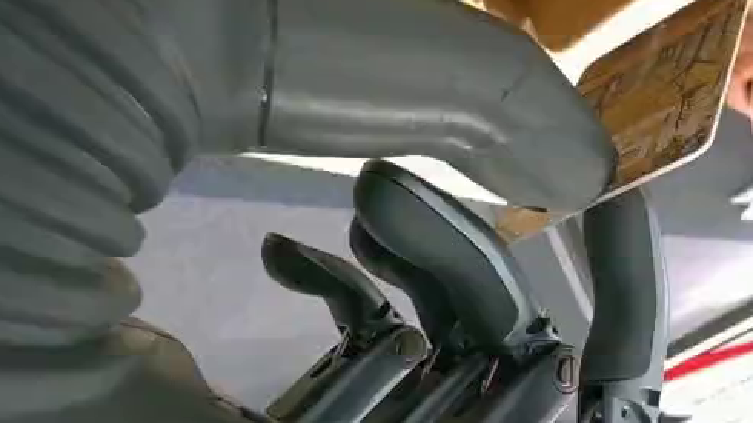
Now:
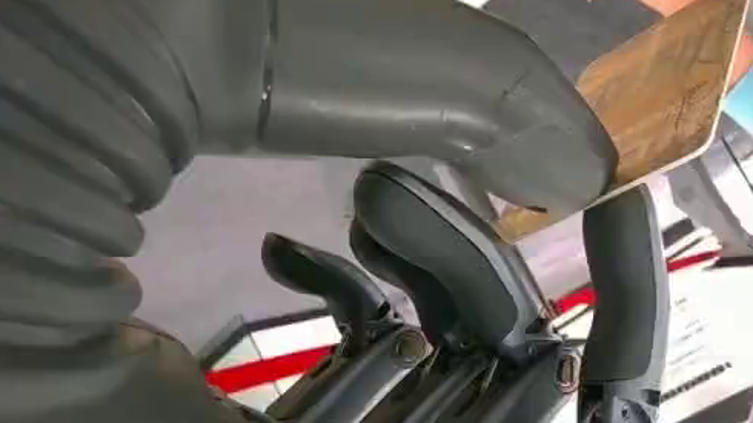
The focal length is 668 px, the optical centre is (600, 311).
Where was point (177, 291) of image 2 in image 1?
[300, 324]
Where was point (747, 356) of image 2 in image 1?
out of view
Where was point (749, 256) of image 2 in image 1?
out of view
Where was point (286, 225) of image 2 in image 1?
hidden
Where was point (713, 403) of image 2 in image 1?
out of view
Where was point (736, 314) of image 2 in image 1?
out of view
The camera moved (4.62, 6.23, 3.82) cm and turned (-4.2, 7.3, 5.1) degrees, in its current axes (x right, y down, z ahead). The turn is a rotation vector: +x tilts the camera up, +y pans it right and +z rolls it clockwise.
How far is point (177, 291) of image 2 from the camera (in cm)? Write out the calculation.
In image 1: (300, 324)
Lens distortion: small
Without the rotation = (300, 324) rotated by (4.2, -7.3, -5.1) degrees = (191, 307)
Parallax in y = 307 − 291 = 16 px
Pixels from centre = 307 − 311 = -4 px
Depth = (focal length × move down − pixels from centre × move ahead) ÷ parallax = (668 × 6.23 − (-4) × 3.82) ÷ 16 = (4161.64 − (-15.28)) ÷ 16 = 4176.92 ÷ 16 = 261.1 cm
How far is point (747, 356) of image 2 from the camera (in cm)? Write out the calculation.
In image 1: out of view, so can't triangulate
Depth ≈ 765.6 cm
